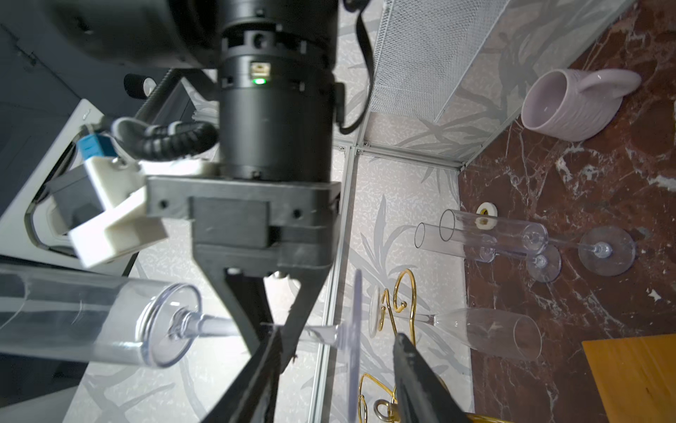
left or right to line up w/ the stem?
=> left
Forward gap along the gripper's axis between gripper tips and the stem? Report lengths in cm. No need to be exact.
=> 4
